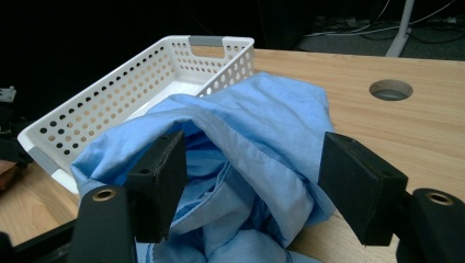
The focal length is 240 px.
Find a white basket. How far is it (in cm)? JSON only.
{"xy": [165, 71], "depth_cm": 46.8}
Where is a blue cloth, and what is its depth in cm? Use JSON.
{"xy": [256, 125], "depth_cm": 16.0}
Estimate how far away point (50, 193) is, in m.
0.341
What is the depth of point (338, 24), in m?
1.814
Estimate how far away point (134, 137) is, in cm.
11.5
